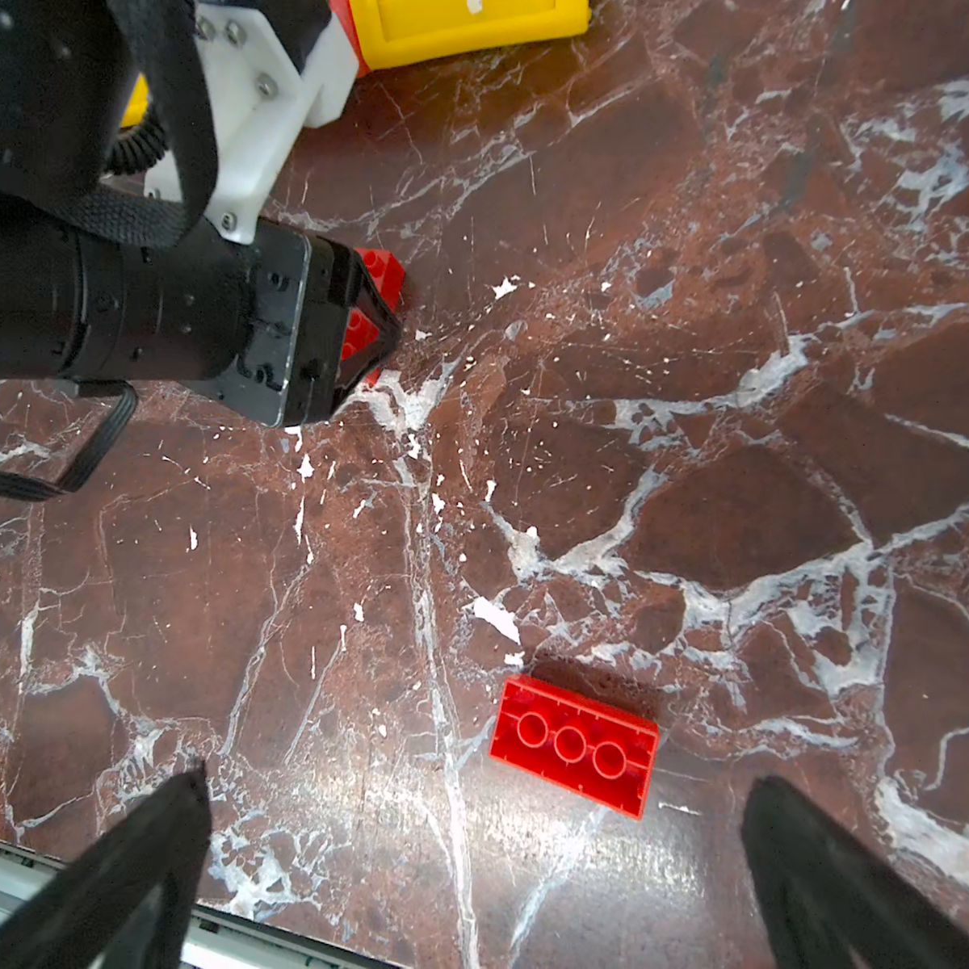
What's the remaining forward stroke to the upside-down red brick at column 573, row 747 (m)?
~0.09 m

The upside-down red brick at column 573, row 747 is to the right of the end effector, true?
yes

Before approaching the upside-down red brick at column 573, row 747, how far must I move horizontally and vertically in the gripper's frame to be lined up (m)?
0.04 m to the right / 0.10 m down

